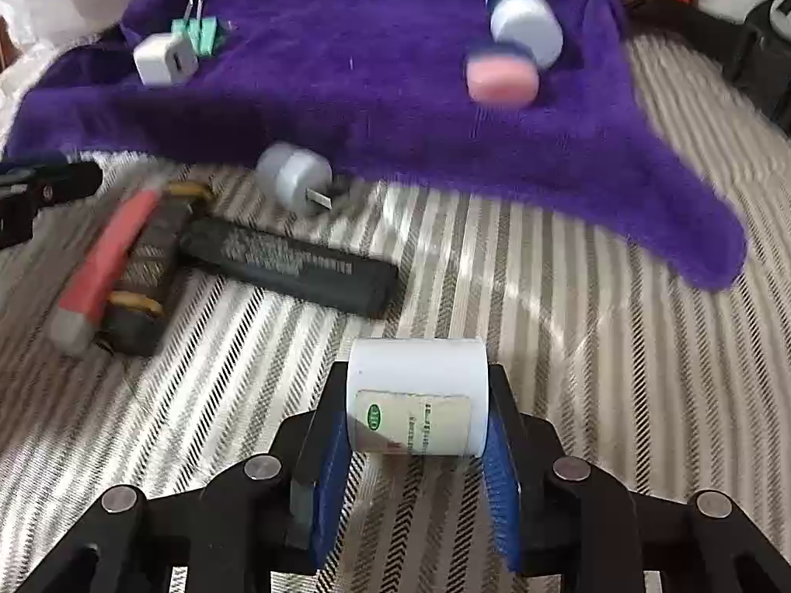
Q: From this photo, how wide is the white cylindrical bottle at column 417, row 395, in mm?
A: about 30 millimetres
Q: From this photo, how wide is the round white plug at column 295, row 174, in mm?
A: about 24 millimetres
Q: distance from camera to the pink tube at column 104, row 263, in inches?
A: about 6.0 inches
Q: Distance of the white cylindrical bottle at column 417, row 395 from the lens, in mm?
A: about 97 millimetres
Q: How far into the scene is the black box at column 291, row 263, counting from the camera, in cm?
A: about 15.3 centimetres
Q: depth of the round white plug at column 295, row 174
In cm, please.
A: about 16.4 centimetres
